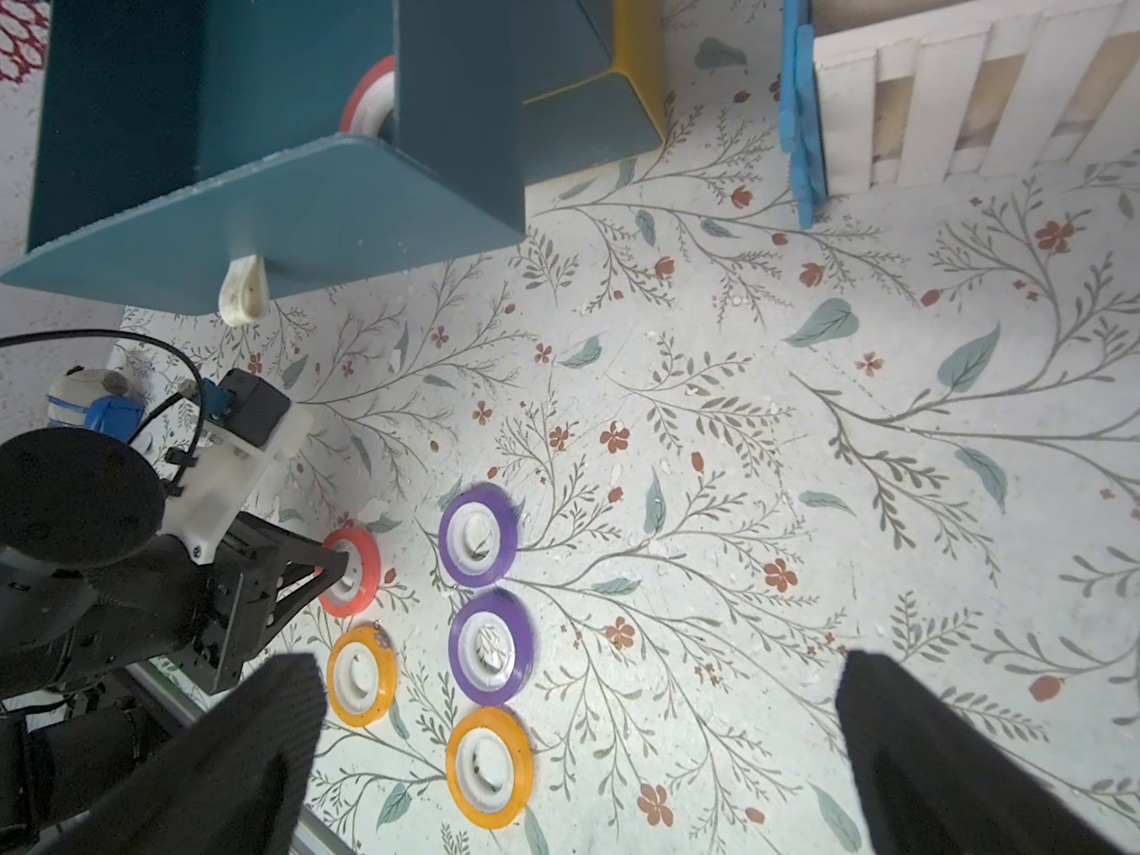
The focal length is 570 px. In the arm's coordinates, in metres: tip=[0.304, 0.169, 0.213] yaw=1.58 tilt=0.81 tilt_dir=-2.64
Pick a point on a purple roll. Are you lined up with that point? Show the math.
Purple roll: pixel (493, 635)
Where the gripper would land if lowered straight down: (770, 573)
Gap right in the picture ≈ -0.161 m
Gap up in the picture ≈ -0.042 m
Picture right, in the arm's axes = (cos(yaw), sin(yaw)) = (cos(1.58), sin(1.58)) = (-0.009, 1.000)
Picture up, in the arm's axes = (-sin(yaw), cos(yaw)) = (-1.000, -0.009)
Move = gap right × picture right + gap up × picture up = -0.161 × (-0.009, 1.000) + (-0.042) × (-1.000, -0.009) = (0.043, -0.161) m
New position = tip + move = (0.304, 0.169) + (0.043, -0.161) = (0.347, 0.008) m
Distance to move = √(0.043² + (-0.161)²) = 0.167 m
Lined up (within 0.02 m)? 0.167 ≥ 0.02, so no
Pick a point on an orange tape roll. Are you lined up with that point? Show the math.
Orange tape roll: pixel (487, 754)
Where the gripper would land if lowered straight down: (770, 573)
Gap right in the picture ≈ -0.164 m
Gap up in the picture ≈ -0.100 m
Picture right, in the arm's axes = (cos(yaw), sin(yaw)) = (cos(1.58), sin(1.58)) = (-0.009, 1.000)
Picture up, in the arm's axes = (-sin(yaw), cos(yaw)) = (-1.000, -0.009)
Move = gap right × picture right + gap up × picture up = -0.164 × (-0.009, 1.000) + (-0.100) × (-1.000, -0.009) = (0.101, -0.163) m
New position = tip + move = (0.304, 0.169) + (0.101, -0.163) = (0.405, 0.006) m
Distance to move = √(0.101² + (-0.163)²) = 0.192 m
Lined up (within 0.02 m)? 0.192 ≥ 0.02, so no
